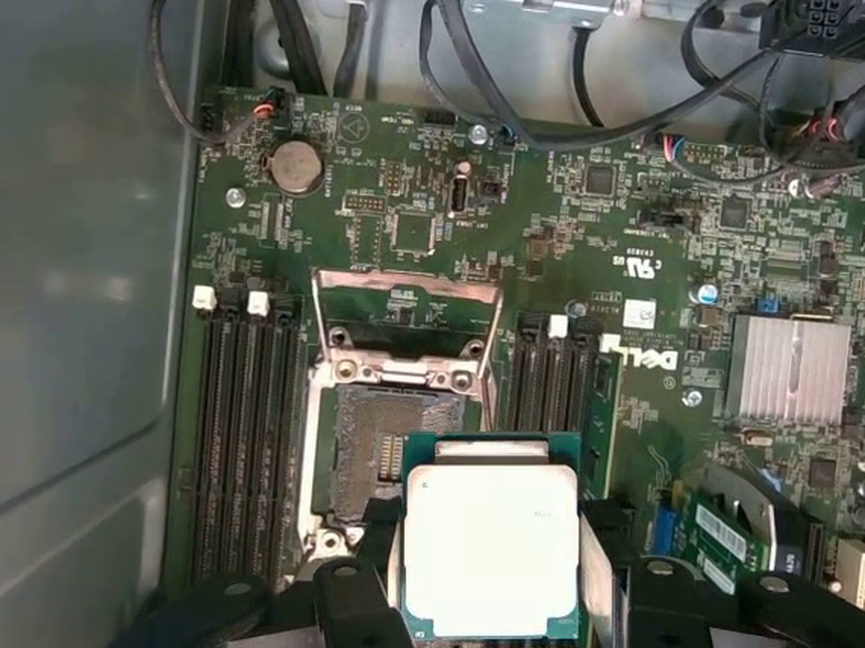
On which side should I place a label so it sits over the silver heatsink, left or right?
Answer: Right.
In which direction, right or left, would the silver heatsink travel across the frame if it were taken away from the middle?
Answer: Right.
